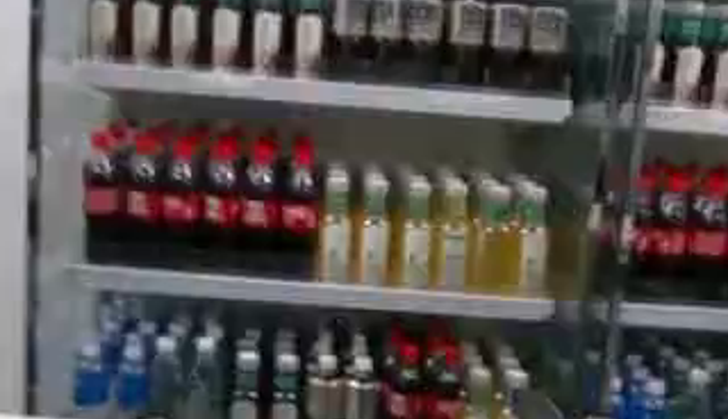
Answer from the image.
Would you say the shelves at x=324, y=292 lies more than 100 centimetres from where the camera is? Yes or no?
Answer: Yes.
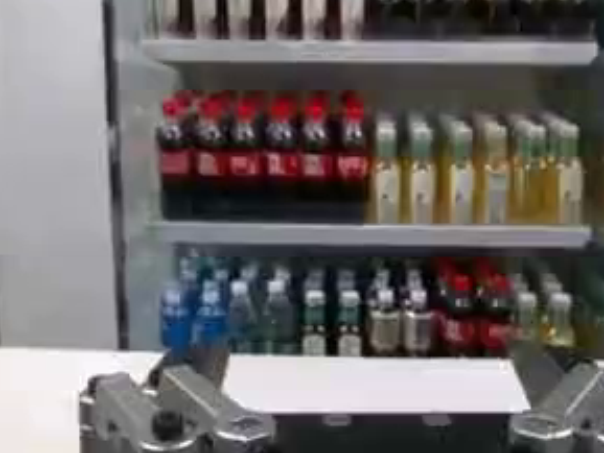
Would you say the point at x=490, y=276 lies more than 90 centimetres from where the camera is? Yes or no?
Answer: Yes.
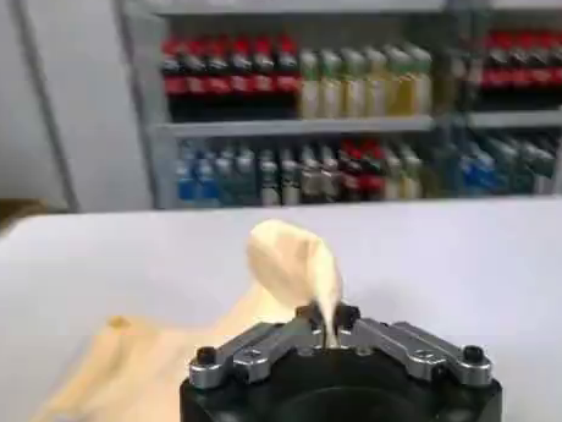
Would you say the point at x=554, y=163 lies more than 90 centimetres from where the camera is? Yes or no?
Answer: Yes.
